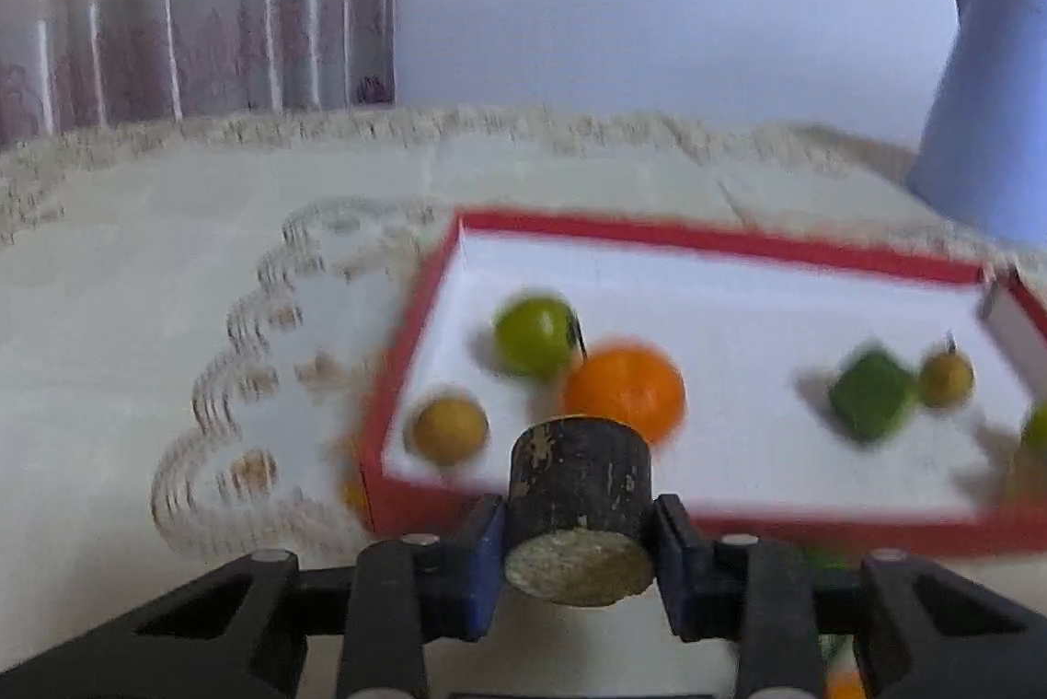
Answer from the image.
Does the cream embroidered cloth at (47, 483) have to move farther from or closer to the camera to get to the tray at (757, 318)?
(1) closer
(2) farther
-> 2
Horizontal position check: is the green fruit at (537, 334) right or left of the tray at (757, 318) in the image?
(1) right
(2) left
-> 2
Pretend the robot grabs the green fruit at (537, 334) and brings it to the cream embroidered cloth at (47, 483). Does the gripper carry it left or right in the frame?
(1) left
(2) right
-> 1
In terms of width, is the green fruit at (537, 334) smaller than 5.9 cm?
(1) No
(2) Yes
-> 2
